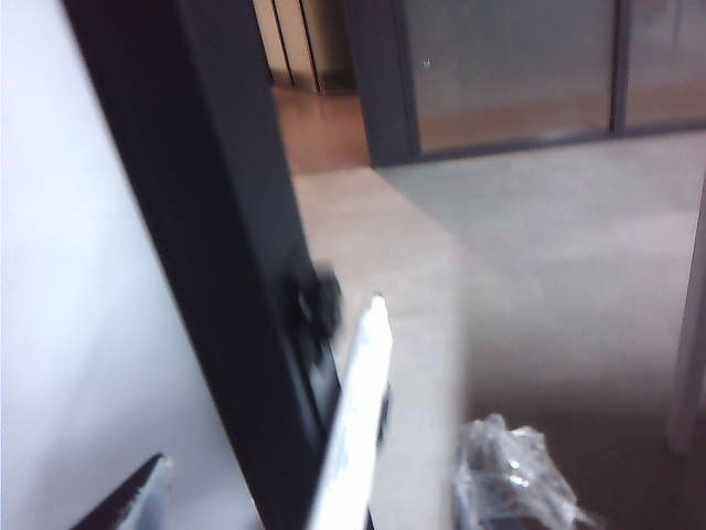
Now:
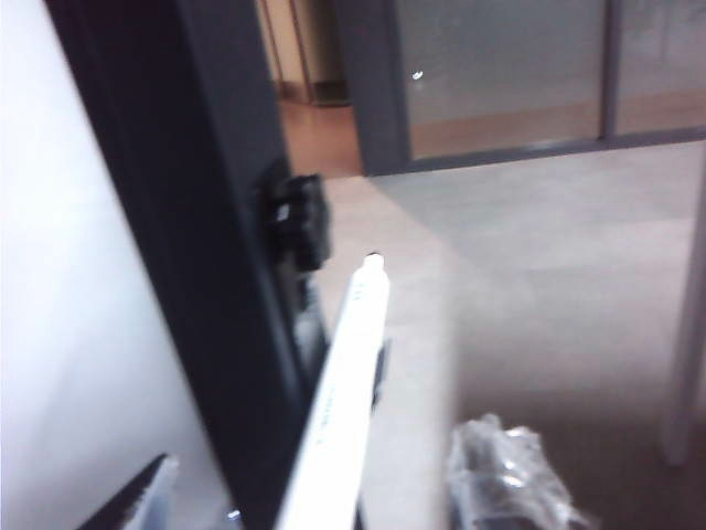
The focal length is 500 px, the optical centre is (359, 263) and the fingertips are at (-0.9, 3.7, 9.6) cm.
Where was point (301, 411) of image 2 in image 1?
[317, 453]
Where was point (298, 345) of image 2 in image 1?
[314, 394]
